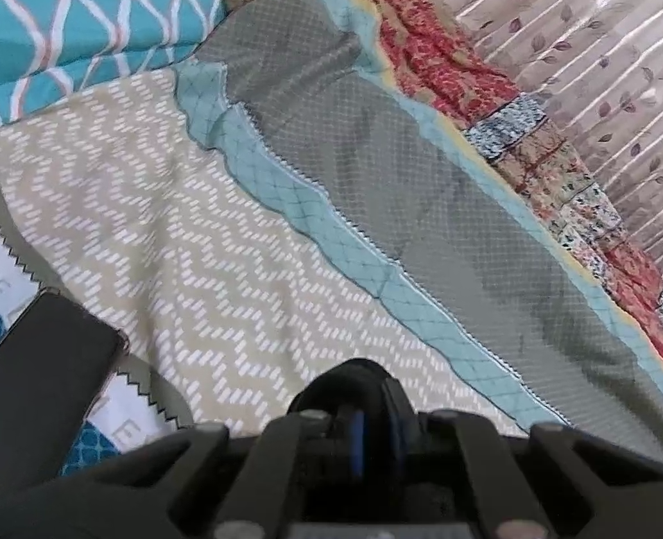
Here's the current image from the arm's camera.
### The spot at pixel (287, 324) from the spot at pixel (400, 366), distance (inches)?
5.1 inches.

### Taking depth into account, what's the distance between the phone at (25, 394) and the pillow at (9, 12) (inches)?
12.0 inches.

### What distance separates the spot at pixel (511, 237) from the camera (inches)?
27.7 inches.

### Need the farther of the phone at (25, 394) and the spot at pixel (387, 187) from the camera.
The spot at pixel (387, 187).

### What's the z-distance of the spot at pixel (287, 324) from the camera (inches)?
16.3 inches.

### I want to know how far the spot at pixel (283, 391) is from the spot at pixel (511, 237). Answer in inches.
19.2 inches.

